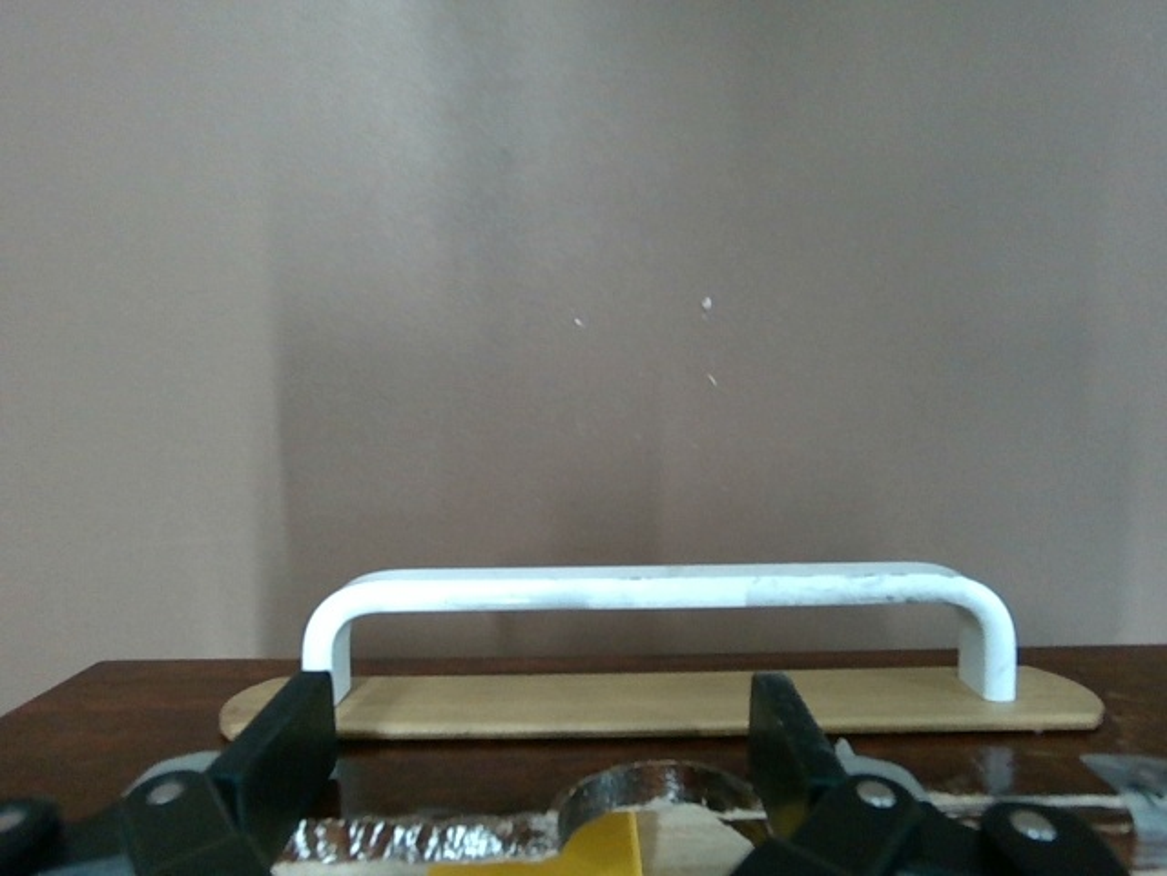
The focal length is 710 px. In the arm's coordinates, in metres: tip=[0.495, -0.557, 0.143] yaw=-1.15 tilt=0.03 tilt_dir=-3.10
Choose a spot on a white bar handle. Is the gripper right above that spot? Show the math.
White bar handle: pixel (577, 588)
Going straight down, the gripper lands at: (544, 713)
Offset right in the picture ≈ 0.007 m
Offset up in the picture ≈ 0.026 m
Picture right, in the arm's axes = (cos(yaw), sin(yaw)) = (cos(-1.15), sin(-1.15)) = (0.408, -0.913)
Picture up, in the arm's axes = (-sin(yaw), cos(yaw)) = (0.913, 0.408)
Move = offset right * picture right + offset up * picture up = 0.007 * (0.408, -0.913) + 0.026 * (0.913, 0.408) = (0.027, 0.004) m
New position = tip + move = (0.495, -0.557) + (0.027, 0.004) = (0.522, -0.553) m
Length of the move = sqrt(0.027^2 + 0.004^2) = 0.027 m
Lined up (within 0.02 m)? 0.027 >= 0.02, so no
